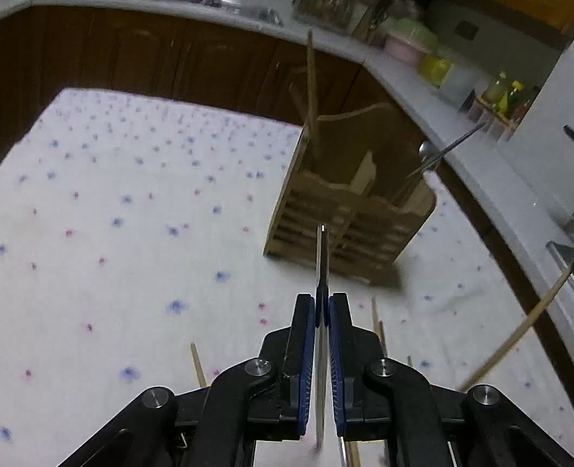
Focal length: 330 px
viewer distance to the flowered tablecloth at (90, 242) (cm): 30.4
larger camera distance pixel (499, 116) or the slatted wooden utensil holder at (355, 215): pixel (499, 116)
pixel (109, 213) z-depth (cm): 33.7
